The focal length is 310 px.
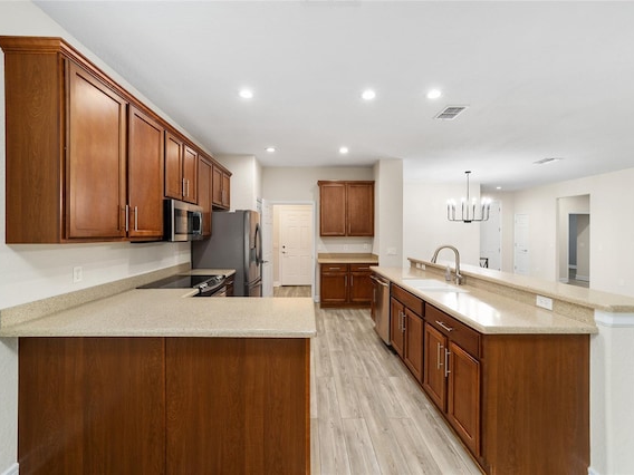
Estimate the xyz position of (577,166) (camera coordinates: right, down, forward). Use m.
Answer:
(5.14, -1.40, 6.09)

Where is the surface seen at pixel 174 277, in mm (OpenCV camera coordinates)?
(-1634, 455, 3552)

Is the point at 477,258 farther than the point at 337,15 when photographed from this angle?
Yes

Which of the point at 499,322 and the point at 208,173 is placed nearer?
the point at 499,322

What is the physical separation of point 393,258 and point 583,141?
10.6 ft

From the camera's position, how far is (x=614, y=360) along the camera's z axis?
1.61 meters

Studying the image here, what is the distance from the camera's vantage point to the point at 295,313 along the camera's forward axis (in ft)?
6.24

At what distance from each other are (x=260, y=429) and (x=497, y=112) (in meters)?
3.70

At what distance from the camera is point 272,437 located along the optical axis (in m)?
1.64

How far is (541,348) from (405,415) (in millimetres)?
1166

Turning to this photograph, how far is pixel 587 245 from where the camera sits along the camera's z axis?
934 cm

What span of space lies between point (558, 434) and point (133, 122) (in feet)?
10.9

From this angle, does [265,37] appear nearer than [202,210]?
Yes

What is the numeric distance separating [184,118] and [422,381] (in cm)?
372

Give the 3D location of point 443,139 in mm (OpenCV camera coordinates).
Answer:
(1795, -1385, 4381)

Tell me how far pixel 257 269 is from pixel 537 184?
26.2 ft

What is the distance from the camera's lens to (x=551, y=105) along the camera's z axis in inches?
125

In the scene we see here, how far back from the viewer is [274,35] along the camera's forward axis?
207cm

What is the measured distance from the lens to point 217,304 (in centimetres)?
211

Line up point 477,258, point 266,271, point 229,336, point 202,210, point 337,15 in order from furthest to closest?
1. point 477,258
2. point 266,271
3. point 202,210
4. point 337,15
5. point 229,336

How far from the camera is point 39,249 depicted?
6.06 ft

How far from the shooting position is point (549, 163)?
5.79m

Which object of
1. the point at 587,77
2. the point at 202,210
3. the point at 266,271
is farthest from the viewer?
the point at 266,271
